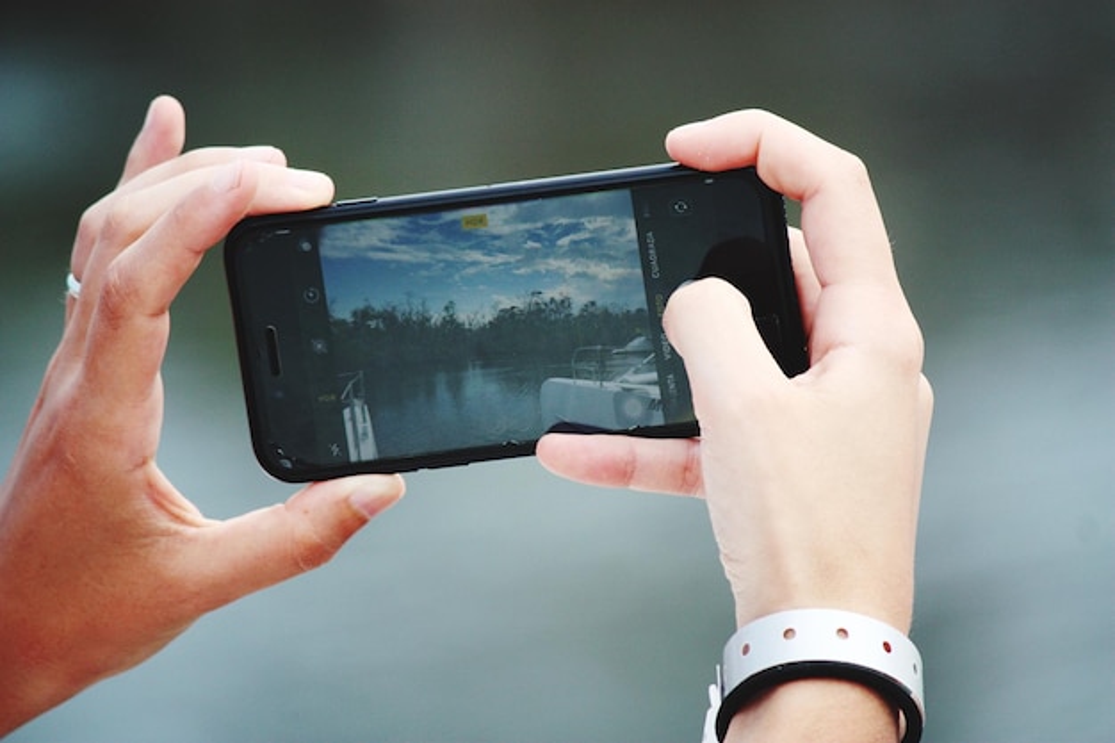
Q: How distant is pixel (861, 537) from the black smartphone at (492, 314)?
A: The distance is about 0.122 m.
Q: Between pixel (611, 435) and pixel (861, 537), what's closest to the camera?
A: The nearer one is pixel (861, 537).
Q: how far away is pixel (611, 435) from pixel (814, 196)
A: Somewhere around 0.076 m.
Q: How far into the scene is the black smartphone at (492, 314), counting from the camera?
A: About 0.397 m from the camera.
